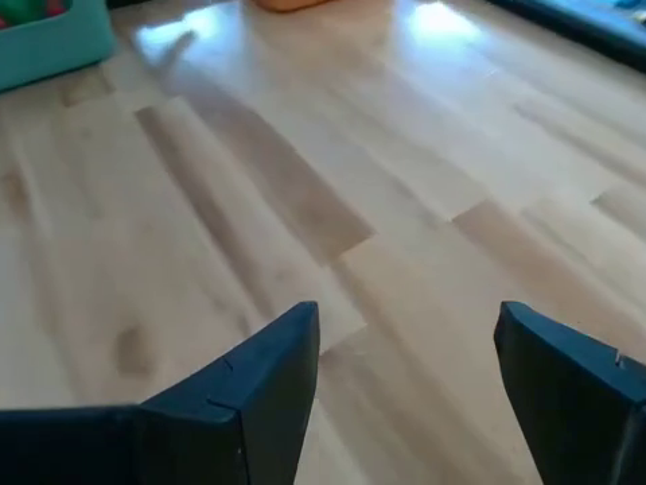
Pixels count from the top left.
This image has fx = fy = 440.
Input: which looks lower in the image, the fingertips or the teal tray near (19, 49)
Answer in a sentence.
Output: The fingertips are lower in the image.
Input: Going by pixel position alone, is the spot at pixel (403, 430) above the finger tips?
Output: No.
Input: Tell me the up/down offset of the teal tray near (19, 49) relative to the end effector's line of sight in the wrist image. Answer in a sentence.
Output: From the hand camera's perspective, the teal tray near (19, 49) is offset from the gripper centerline by 3.1 inches up.
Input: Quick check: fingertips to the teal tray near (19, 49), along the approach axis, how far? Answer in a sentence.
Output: The forward distance from the fingertips along the tool axis to the teal tray near (19, 49) is 11.8 inches.
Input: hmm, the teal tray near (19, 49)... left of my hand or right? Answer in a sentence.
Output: The side of the gripper that the teal tray near (19, 49) is on is the left.
